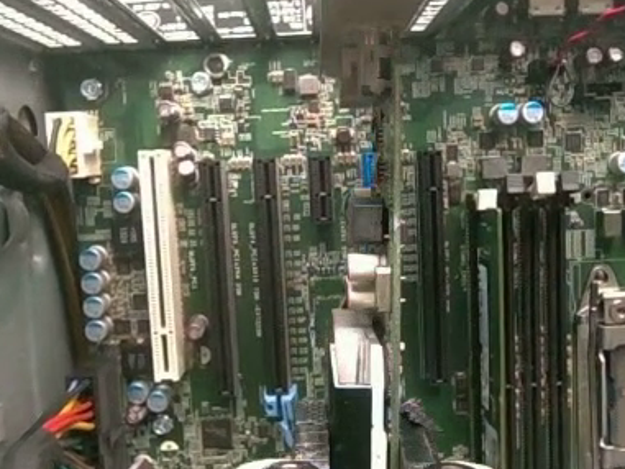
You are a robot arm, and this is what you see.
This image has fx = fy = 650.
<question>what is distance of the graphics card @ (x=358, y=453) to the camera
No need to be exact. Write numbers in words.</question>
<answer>Five inches</answer>
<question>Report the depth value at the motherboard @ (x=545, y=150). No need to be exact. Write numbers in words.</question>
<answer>Ten inches</answer>
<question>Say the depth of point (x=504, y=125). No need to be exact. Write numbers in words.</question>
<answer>Nine inches</answer>
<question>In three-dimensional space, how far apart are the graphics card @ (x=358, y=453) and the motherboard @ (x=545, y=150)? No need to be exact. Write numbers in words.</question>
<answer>Seven inches</answer>
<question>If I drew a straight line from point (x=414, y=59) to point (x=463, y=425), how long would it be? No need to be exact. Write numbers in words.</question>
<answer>Six inches</answer>
